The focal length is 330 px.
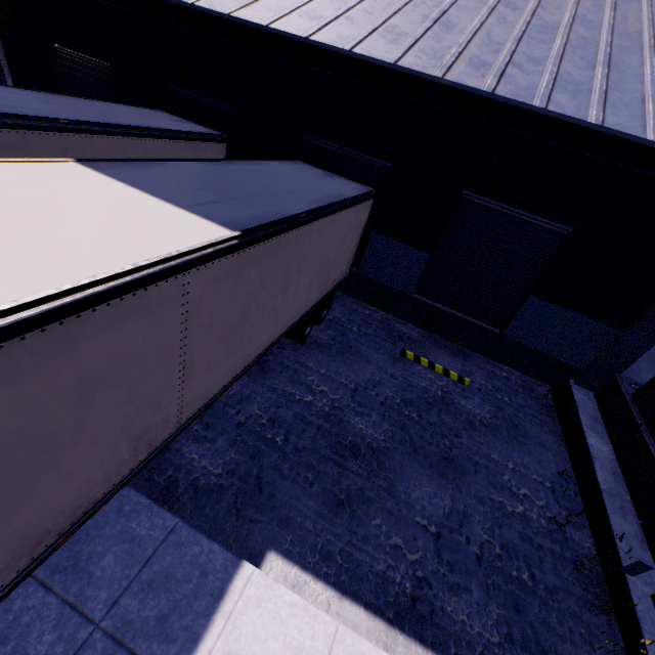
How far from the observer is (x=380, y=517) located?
590cm

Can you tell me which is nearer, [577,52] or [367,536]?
[577,52]

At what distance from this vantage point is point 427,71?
10.2 feet

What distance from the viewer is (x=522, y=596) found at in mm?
5469

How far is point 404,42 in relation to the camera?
3.44m

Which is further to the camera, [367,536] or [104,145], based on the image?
[104,145]

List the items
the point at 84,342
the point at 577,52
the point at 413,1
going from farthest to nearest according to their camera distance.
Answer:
the point at 413,1
the point at 577,52
the point at 84,342

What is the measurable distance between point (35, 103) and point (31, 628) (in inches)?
344

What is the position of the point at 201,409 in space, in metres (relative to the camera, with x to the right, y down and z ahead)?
(-1.93, 1.26, 5.00)

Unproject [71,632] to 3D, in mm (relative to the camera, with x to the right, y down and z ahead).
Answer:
(-2780, 3312, 3551)

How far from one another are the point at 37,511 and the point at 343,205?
6.67m

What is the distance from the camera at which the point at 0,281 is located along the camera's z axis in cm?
214

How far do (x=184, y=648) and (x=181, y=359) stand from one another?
3217 mm

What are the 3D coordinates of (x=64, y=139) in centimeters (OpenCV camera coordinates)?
(-502, -359, 626)

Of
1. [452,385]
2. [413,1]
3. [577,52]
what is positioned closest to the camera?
[577,52]

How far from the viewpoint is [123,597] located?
3861 mm

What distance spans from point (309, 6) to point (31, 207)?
3.71m

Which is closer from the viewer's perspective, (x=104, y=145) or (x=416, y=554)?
(x=416, y=554)

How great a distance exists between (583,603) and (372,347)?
6.80 meters

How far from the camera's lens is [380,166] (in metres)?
9.41

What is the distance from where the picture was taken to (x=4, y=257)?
7.73 feet

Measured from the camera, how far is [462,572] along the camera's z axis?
5.51m

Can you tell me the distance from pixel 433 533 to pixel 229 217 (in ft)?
20.6
